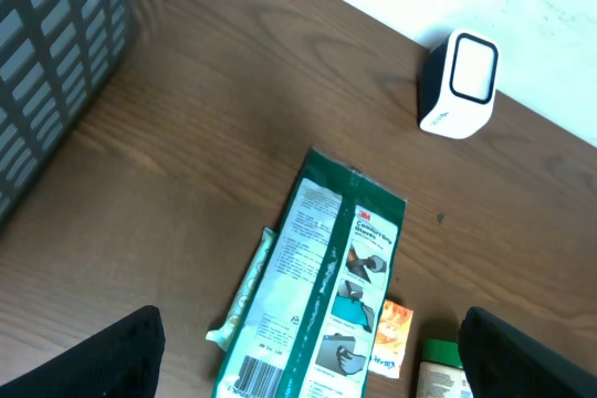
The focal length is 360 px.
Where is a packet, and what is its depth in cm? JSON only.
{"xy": [396, 320], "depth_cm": 39.1}
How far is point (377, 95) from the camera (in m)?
0.505
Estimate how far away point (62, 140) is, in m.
0.345
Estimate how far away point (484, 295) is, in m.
0.478
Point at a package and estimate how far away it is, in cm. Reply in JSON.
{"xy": [300, 349], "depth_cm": 32.9}
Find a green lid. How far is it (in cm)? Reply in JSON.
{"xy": [440, 353], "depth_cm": 37.9}
